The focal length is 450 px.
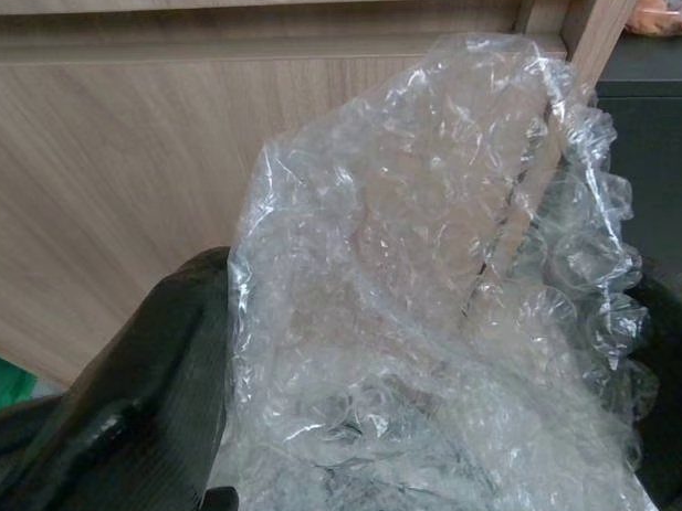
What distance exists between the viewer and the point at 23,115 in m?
0.207

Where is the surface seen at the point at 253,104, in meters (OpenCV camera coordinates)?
(-0.038, -0.067, 0.195)

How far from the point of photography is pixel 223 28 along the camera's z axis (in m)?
0.175

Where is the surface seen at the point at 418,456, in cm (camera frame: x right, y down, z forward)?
(1.8, 4.6, 10.3)

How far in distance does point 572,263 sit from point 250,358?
6.2 centimetres

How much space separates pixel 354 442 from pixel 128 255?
0.869ft

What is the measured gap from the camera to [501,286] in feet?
0.306

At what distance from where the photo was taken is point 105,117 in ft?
0.674

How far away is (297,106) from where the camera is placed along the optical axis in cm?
19.6

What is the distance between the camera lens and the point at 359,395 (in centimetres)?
9.9

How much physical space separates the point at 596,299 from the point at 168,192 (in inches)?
8.99

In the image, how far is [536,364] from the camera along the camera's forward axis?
8.8 centimetres

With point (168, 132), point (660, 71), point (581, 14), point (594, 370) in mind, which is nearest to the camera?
point (594, 370)

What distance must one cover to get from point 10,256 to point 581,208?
0.370m

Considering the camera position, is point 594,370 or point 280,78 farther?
point 280,78

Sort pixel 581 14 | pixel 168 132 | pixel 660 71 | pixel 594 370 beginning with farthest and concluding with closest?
pixel 660 71 > pixel 168 132 > pixel 581 14 > pixel 594 370

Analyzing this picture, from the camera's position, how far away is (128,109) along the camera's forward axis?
20.1 cm

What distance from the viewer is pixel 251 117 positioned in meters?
0.202

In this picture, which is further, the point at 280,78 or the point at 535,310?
the point at 280,78

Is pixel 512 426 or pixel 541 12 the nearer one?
pixel 512 426

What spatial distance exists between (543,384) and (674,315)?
2.7cm

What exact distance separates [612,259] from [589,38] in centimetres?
13.4

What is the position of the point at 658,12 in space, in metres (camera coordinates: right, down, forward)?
(0.277, -0.212, 0.383)
